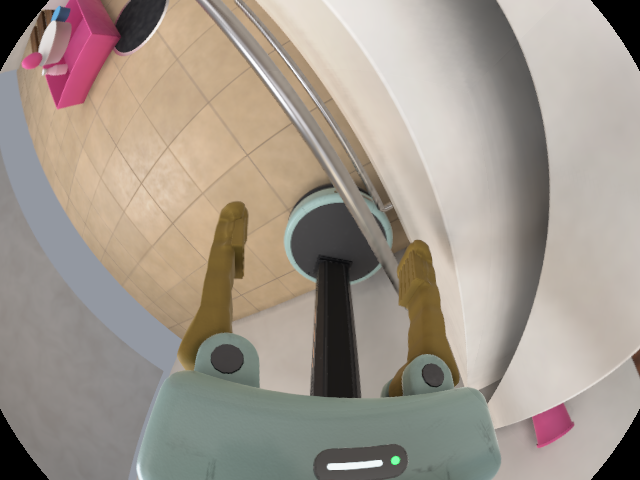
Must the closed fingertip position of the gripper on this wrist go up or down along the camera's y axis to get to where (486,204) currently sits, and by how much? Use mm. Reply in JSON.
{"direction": "up", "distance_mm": 22}

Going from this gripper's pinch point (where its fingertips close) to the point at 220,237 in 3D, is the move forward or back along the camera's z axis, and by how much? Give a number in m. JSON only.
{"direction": "back", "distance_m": 0.038}

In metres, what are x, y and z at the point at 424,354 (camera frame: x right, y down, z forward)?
(0.037, 0.040, 0.063)

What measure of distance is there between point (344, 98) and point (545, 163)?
21.5 cm

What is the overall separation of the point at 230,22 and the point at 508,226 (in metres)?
0.307

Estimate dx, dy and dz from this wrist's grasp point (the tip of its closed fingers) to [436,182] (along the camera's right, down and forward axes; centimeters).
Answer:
(5.6, -3.0, -3.4)

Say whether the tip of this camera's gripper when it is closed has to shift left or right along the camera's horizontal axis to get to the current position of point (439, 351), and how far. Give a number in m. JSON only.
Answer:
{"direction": "right", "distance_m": 0.040}

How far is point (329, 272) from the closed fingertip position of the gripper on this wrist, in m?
0.658

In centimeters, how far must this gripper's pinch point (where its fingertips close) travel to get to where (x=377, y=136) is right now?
11.3

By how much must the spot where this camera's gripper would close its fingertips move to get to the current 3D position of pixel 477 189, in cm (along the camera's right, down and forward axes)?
(8.6, -2.9, -3.4)

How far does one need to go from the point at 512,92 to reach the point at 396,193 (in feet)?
0.703

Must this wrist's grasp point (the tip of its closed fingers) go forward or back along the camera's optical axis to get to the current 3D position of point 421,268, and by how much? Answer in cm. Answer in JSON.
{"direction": "back", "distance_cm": 2.5}

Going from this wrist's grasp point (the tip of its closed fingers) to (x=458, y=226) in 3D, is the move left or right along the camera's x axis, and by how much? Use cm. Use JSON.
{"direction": "right", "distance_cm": 7.9}

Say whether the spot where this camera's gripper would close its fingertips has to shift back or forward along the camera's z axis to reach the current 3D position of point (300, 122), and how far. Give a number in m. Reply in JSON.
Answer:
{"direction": "forward", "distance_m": 0.056}

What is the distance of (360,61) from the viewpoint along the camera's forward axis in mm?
83

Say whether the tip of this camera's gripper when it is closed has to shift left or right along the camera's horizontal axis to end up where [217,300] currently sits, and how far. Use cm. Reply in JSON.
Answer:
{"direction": "left", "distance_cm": 4.1}

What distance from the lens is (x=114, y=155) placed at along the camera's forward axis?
77.6 cm

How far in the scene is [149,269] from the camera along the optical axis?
120.9 cm

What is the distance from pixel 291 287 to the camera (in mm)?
1218

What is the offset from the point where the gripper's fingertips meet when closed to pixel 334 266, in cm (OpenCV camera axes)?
(4.9, 10.0, 68.3)
